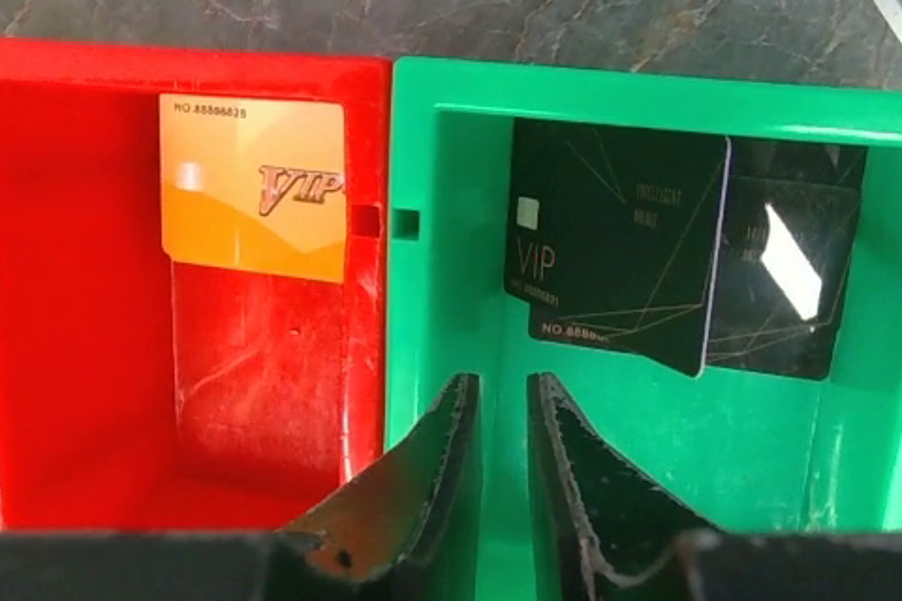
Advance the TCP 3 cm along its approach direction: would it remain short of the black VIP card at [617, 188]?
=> Yes.
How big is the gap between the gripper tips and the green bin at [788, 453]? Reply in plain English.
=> The distance from the fingertips to the green bin at [788, 453] is 13.1 cm.
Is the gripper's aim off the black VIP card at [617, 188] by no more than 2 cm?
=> No.
